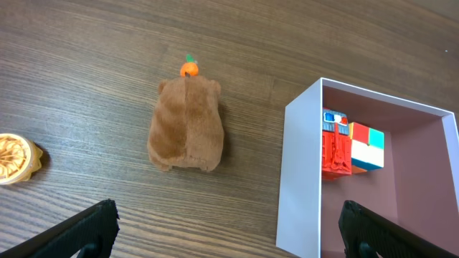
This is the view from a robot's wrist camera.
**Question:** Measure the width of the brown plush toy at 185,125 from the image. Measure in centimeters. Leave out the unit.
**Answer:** 6.9

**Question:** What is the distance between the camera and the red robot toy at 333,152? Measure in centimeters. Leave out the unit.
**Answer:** 26.2

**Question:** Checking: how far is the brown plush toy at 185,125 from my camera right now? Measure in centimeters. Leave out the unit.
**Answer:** 21.6

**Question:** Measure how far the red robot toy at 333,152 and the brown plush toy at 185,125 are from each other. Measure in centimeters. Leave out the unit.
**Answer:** 16.8

